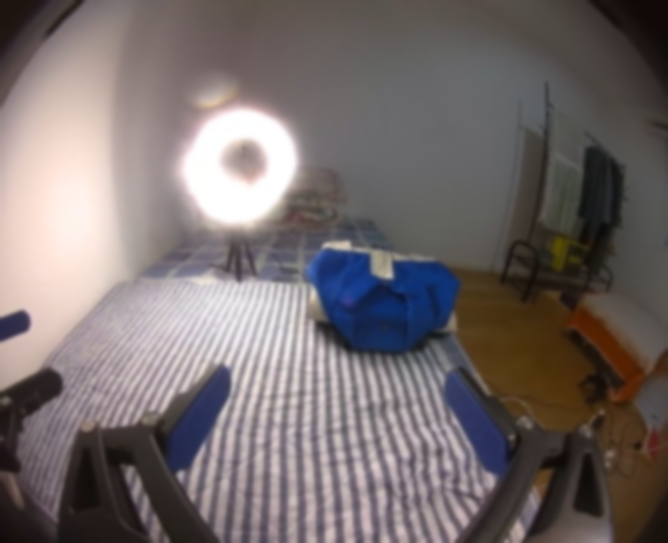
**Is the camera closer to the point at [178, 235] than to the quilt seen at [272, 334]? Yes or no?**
no

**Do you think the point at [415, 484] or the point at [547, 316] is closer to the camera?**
the point at [415, 484]

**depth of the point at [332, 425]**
349mm

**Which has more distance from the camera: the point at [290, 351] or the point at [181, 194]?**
the point at [181, 194]

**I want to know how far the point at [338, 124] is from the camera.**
1492mm

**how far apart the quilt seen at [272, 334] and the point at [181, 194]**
927mm

